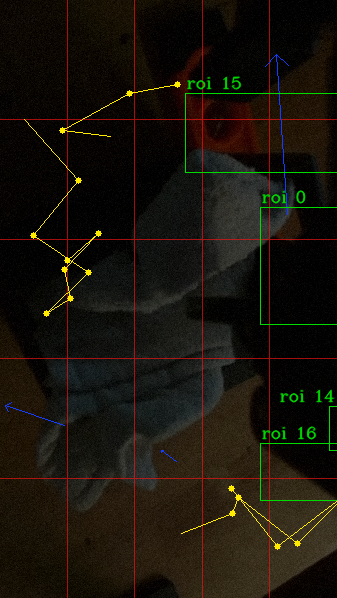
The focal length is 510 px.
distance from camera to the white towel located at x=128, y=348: 191 millimetres
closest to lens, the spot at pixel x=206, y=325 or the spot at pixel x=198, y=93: the spot at pixel x=198, y=93
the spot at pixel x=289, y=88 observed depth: 335 millimetres
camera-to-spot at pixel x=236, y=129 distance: 311 millimetres
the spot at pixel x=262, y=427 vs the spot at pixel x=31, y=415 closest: the spot at pixel x=262, y=427
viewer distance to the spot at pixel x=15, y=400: 326 millimetres
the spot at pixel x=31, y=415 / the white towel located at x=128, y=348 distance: 170 millimetres
